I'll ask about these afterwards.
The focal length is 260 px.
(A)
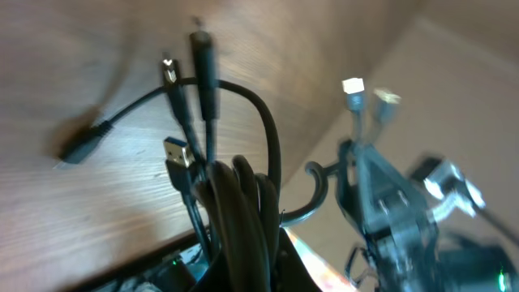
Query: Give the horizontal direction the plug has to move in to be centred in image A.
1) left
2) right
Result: 2
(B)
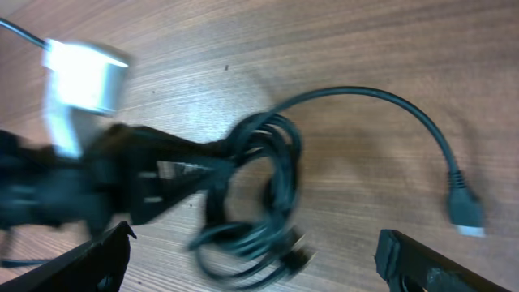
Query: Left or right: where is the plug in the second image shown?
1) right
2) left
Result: 1
